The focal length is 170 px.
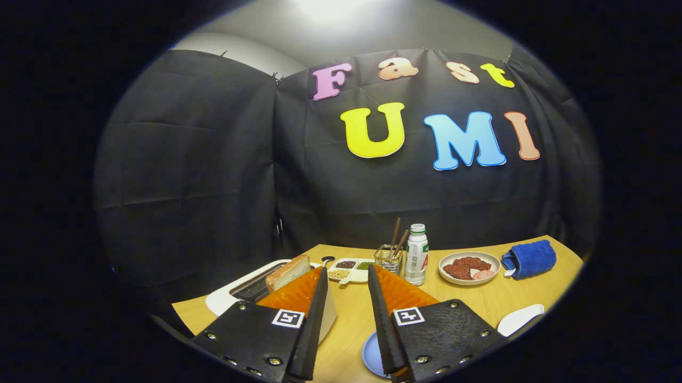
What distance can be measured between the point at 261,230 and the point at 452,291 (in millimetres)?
959

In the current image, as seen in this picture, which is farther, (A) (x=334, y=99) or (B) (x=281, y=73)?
(B) (x=281, y=73)

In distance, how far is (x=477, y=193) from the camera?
597 mm

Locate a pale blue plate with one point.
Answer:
[371,356]

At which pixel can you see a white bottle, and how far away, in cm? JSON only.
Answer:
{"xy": [416, 254], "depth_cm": 39.2}

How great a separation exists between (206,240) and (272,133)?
2.767 feet

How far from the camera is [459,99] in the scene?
0.586m

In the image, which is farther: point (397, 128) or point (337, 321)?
point (397, 128)

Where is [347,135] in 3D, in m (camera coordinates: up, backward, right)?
(0.372, -0.843, 0.000)

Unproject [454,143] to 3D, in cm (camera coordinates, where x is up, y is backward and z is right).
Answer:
(27.7, -63.3, 47.4)

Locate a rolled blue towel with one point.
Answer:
[530,259]

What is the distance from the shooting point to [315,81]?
3.054 feet

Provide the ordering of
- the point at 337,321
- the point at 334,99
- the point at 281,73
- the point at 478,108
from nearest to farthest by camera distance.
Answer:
the point at 337,321, the point at 478,108, the point at 334,99, the point at 281,73

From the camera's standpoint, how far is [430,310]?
60 millimetres

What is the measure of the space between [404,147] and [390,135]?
0.305 feet

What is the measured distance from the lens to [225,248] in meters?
0.681

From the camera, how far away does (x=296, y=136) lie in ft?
3.114

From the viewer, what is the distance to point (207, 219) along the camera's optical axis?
2.026 ft

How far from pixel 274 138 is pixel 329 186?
0.565 meters

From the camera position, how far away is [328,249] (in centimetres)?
74.4

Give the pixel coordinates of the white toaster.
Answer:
(227, 299)
